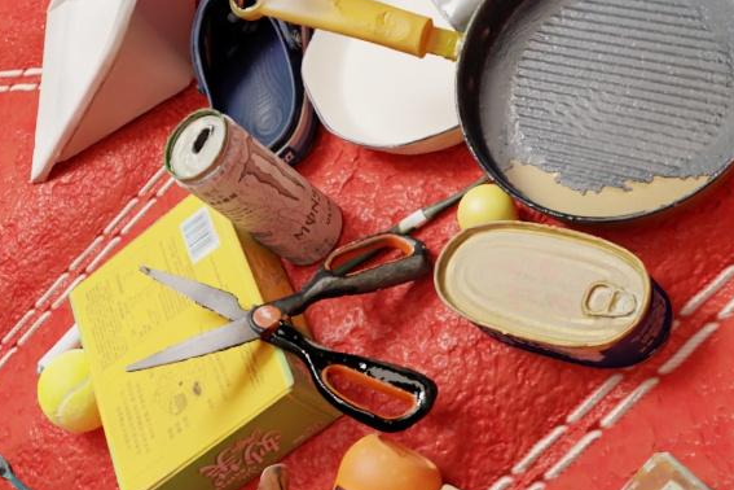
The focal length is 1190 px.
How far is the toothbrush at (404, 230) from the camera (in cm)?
85.2
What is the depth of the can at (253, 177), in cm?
85.6
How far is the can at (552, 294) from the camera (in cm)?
74.2
